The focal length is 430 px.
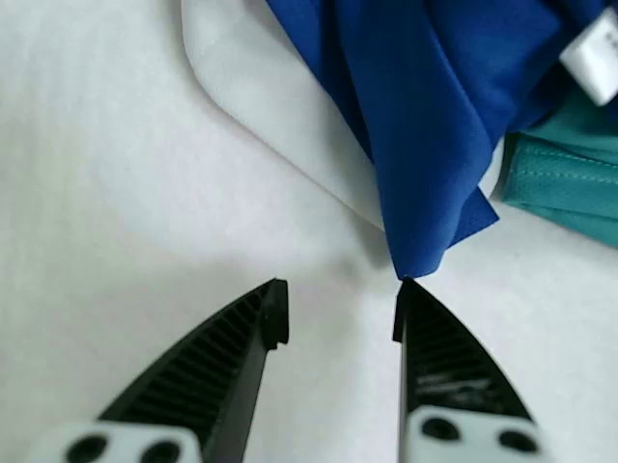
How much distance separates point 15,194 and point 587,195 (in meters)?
0.188

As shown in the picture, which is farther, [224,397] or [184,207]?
[184,207]

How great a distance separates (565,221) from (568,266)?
1.5 cm

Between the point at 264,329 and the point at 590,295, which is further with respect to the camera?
the point at 590,295

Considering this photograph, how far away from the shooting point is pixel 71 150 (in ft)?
0.487

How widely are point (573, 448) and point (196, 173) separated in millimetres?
149

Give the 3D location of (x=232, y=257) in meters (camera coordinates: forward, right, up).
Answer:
(0.144, -0.025, -0.009)

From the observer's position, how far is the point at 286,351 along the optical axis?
0.457 feet

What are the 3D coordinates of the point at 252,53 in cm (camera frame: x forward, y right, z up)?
(15.3, -2.0, 6.2)

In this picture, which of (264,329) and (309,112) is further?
(309,112)

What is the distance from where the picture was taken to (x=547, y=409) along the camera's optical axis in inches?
5.40

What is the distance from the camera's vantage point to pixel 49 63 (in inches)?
6.02

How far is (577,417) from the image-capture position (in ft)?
0.449

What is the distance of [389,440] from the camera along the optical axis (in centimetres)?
13.6

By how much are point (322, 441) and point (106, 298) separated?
0.269 ft

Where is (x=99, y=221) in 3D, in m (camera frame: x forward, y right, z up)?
(0.145, -0.069, 0.003)

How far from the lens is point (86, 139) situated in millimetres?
149

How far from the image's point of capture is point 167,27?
15.5 centimetres

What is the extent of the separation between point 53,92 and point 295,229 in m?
0.097

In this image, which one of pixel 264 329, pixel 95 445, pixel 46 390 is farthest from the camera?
pixel 46 390

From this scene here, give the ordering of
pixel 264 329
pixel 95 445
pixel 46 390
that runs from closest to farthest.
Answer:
pixel 95 445
pixel 264 329
pixel 46 390

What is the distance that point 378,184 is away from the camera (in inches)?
5.56

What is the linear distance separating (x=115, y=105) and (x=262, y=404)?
4.39 inches
